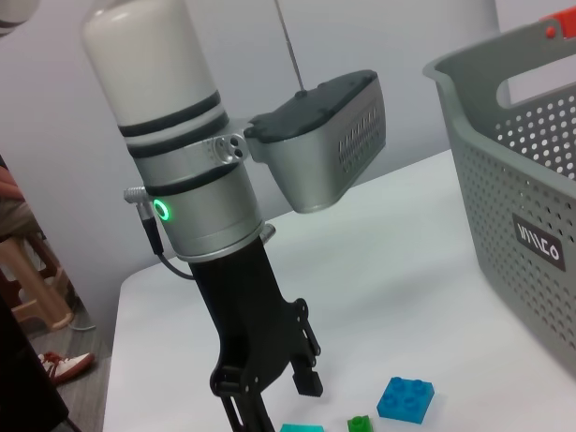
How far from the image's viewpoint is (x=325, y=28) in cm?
76.4

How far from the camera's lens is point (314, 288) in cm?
58.9

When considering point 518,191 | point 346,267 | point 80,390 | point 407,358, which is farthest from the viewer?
point 80,390

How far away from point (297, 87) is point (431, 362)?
46.0cm

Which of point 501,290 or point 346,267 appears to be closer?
point 501,290

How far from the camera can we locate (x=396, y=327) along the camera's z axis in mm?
490

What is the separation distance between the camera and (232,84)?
2.490 ft

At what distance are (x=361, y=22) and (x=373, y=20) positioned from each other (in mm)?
16

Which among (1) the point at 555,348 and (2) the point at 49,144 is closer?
(1) the point at 555,348

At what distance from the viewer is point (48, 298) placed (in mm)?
2018

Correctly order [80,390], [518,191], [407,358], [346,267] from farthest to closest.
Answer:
[80,390]
[346,267]
[407,358]
[518,191]

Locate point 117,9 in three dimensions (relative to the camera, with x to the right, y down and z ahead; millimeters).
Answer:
(-85, -103, 288)

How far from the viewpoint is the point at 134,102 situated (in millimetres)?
303

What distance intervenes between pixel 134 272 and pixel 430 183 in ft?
1.37

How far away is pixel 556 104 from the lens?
511 millimetres

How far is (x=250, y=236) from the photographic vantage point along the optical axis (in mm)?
341

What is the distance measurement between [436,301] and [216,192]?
26.5 centimetres

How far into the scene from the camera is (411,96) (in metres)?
0.82

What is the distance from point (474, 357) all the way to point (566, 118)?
239 millimetres

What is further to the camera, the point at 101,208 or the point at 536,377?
the point at 101,208

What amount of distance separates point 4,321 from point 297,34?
0.50 m

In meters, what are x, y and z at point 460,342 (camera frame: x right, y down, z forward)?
(0.136, 0.100, 0.448)

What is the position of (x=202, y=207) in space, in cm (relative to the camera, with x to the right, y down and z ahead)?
(-4.9, -0.5, 32.4)
